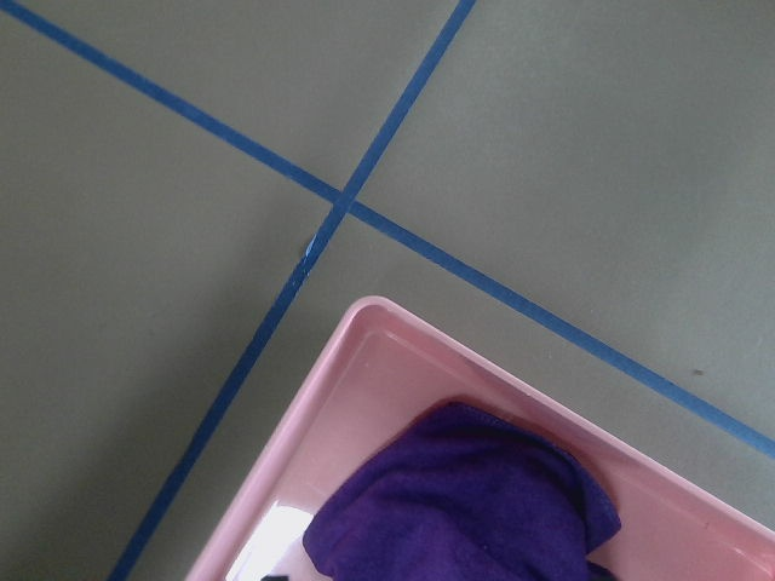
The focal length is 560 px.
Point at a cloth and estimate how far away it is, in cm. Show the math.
Location: (472, 496)
Edges: (336, 492), (603, 492)
Span in the image = 603 - 336 = 267 px
Actual span ~ 16.3 cm
Distance = focal length * actual span / span in the image = 560 * 16.3 / 267 = 34.2 cm
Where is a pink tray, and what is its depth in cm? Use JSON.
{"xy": [385, 366], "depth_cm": 36.2}
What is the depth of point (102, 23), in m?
0.39
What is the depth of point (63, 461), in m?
0.35
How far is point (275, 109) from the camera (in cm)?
38.2
